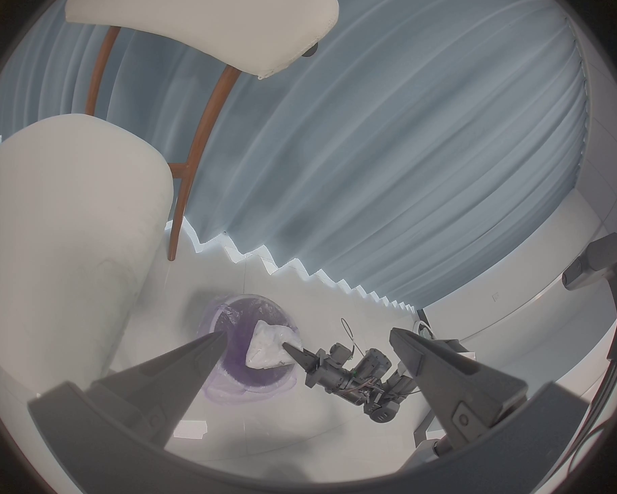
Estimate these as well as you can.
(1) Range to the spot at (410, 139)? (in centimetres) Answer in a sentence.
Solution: It's roughly 48.1 centimetres from the lens.
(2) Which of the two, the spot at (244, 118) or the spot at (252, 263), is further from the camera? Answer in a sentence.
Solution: That would be the spot at (252, 263).
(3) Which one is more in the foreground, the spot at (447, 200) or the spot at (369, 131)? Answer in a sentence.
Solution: I'd say the spot at (369, 131).
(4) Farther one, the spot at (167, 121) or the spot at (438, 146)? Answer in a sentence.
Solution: I'd go with the spot at (438, 146).
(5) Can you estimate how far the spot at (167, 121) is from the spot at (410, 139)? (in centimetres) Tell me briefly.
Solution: Roughly 75.4 centimetres in a straight line.
